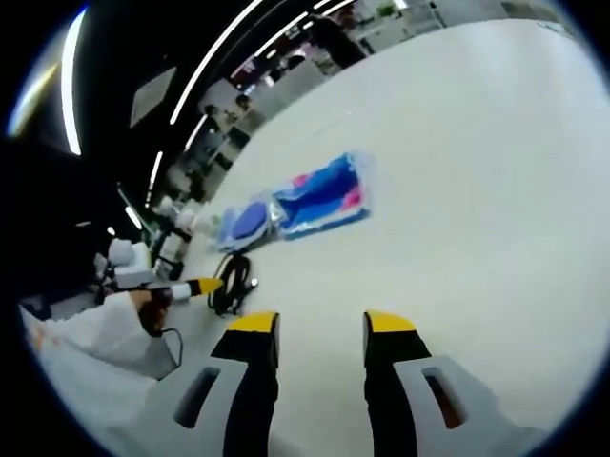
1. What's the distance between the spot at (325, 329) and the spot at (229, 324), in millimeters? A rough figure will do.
173 millimetres
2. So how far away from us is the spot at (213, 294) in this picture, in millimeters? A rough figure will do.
301 millimetres
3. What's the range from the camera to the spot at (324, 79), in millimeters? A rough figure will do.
881 millimetres
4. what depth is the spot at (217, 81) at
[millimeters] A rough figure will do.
2985 millimetres
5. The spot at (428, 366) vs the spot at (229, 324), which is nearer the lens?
The spot at (428, 366)
